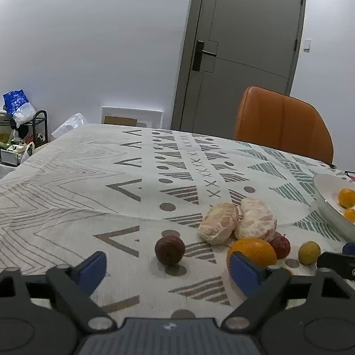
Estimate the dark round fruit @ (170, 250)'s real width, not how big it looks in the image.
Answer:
26 mm.
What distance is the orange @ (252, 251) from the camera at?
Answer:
175 mm.
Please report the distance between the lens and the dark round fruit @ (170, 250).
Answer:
191 mm.
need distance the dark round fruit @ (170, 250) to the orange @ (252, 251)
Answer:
67 mm.
